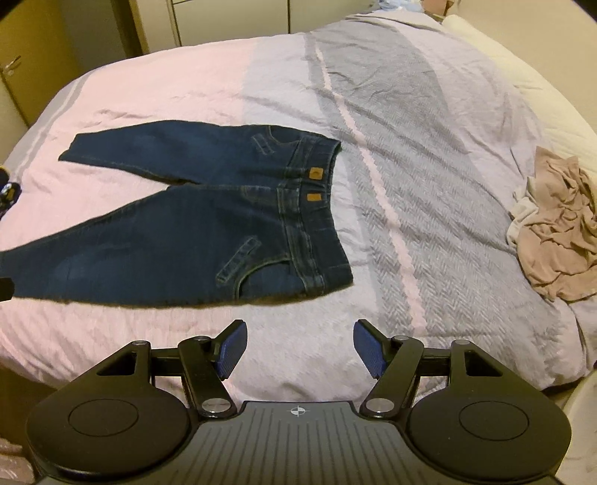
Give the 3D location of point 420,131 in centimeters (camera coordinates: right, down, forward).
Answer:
(32.0, -31.2, 59.0)

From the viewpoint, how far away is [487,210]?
0.479 metres

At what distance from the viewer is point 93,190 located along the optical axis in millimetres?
554

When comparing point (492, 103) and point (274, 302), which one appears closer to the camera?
point (274, 302)

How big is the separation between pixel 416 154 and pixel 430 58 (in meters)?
0.357

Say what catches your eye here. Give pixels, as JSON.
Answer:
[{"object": "crumpled beige garment", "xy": [556, 224]}]

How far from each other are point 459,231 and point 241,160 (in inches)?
18.00

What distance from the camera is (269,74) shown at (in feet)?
2.489

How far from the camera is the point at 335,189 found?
0.512m

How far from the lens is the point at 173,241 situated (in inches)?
17.88

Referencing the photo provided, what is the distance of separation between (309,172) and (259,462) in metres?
0.519

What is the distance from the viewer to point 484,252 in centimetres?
43.8

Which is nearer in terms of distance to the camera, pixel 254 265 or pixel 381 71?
pixel 254 265

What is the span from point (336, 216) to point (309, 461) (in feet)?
1.509

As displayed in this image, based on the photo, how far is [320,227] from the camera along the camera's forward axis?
17.95 inches

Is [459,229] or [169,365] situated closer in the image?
[169,365]

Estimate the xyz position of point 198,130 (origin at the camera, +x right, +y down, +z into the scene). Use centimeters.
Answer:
(-22.9, -31.6, 61.5)

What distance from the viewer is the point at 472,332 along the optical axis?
35.8cm
